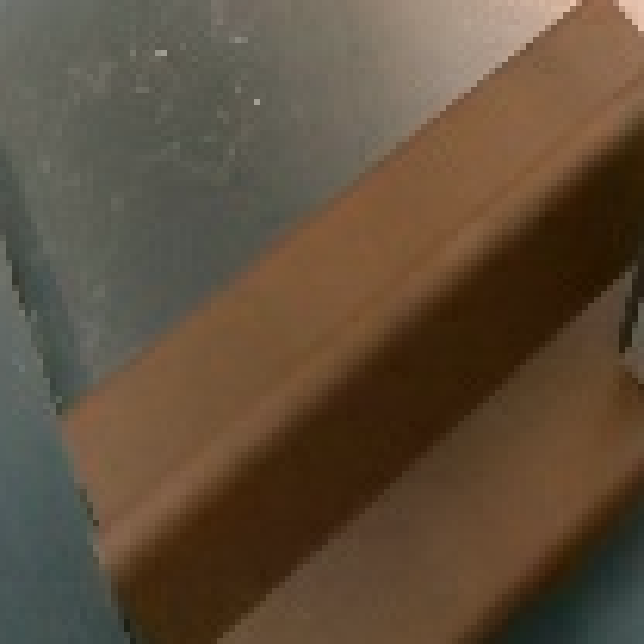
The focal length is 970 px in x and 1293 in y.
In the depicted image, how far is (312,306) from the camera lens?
14.4cm

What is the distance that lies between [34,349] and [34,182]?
3.8 cm

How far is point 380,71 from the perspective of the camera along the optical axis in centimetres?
19.8

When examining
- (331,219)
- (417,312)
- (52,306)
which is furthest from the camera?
(52,306)

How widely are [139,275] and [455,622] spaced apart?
84 millimetres

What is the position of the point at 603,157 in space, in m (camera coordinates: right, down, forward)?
(0.039, -0.017, 0.131)

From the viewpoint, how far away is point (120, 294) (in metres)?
0.185

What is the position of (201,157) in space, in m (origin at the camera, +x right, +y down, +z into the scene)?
(-0.024, -0.025, 0.195)

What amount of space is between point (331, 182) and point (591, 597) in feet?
0.251

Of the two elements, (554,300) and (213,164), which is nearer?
(554,300)

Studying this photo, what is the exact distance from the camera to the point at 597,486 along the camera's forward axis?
0.136 m

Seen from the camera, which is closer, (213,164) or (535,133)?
(535,133)

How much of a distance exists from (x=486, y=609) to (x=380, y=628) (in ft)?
0.048

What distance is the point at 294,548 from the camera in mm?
132

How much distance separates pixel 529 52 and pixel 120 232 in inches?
3.25

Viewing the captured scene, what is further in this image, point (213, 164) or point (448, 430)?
point (213, 164)

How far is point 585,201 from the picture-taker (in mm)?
133

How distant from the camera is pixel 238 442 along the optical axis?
123 millimetres

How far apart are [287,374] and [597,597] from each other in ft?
0.204

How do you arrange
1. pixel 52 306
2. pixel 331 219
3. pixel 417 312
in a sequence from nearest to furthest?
pixel 417 312
pixel 331 219
pixel 52 306

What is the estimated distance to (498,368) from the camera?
0.460 ft

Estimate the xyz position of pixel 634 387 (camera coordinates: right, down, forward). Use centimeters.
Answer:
(4.6, 0.7, 14.0)

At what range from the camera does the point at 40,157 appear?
7.87 inches
